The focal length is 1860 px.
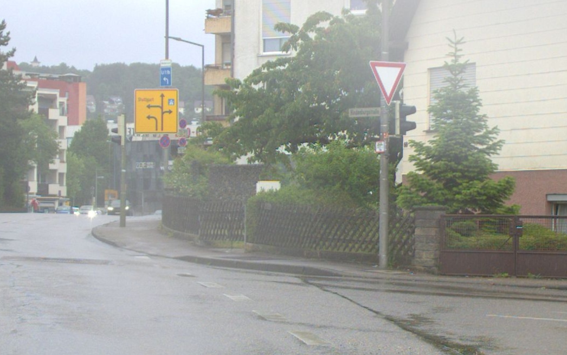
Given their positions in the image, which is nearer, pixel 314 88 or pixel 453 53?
pixel 453 53

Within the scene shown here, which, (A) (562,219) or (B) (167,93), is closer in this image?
(A) (562,219)

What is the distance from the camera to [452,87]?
38.0 metres

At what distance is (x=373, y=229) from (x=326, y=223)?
1.37 metres

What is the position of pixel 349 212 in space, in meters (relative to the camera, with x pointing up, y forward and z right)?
(-0.61, 33.03, 1.18)

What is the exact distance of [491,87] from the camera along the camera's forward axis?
3232 cm

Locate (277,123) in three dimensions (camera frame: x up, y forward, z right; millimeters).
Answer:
(1210, 41898, -143)

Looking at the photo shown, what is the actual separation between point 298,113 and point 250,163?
11047mm

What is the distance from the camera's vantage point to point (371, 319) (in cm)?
2020

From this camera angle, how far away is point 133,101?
62367 mm

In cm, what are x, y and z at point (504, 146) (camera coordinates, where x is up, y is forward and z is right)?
(54, 3237, 385)

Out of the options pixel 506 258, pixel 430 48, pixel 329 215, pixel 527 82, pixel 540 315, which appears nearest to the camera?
pixel 540 315

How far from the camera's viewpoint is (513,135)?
1419 inches

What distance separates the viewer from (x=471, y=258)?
101 ft

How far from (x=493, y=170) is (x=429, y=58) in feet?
23.2

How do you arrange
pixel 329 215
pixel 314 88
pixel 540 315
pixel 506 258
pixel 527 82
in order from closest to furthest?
pixel 540 315
pixel 506 258
pixel 329 215
pixel 527 82
pixel 314 88

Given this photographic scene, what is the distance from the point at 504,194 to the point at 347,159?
5.62m

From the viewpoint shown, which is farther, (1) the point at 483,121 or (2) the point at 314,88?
(2) the point at 314,88

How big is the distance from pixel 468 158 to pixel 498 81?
4.68 meters

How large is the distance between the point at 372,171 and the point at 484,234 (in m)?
4.89

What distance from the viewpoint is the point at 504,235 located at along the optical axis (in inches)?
1240

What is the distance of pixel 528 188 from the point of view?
32.0 metres

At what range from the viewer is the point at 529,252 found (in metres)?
30.0
